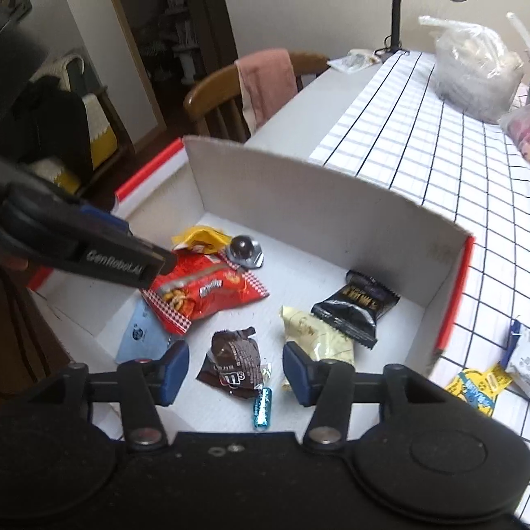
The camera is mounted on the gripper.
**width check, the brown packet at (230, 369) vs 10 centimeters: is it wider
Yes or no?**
No.

